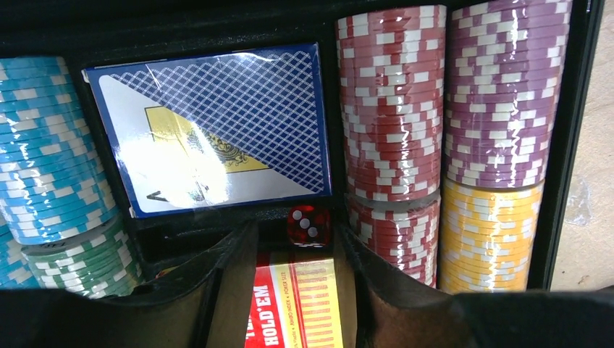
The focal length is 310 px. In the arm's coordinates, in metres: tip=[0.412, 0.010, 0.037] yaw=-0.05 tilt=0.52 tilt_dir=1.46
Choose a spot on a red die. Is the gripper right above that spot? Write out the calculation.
Red die: pixel (308, 217)
Spot straight below the gripper: (295, 227)
Offset right in the image ≈ 0.006 m
Offset up in the image ≈ 0.007 m
Image right, in the arm's axes = (cos(yaw), sin(yaw)) = (cos(-0.05), sin(-0.05)) = (0.999, -0.050)
Image up, in the arm's axes = (-sin(yaw), cos(yaw)) = (0.050, 0.999)
Move = offset right · image right + offset up · image up = 0.006 · (0.999, -0.050) + 0.007 · (0.050, 0.999) = (0.006, 0.007) m
New position = tip + move = (0.412, 0.010) + (0.006, 0.007) = (0.418, 0.017) m
Length of the move = √(0.006² + 0.007²) = 0.009 m
Lined up (within 0.02 m)? 0.009 < 0.02, so yes
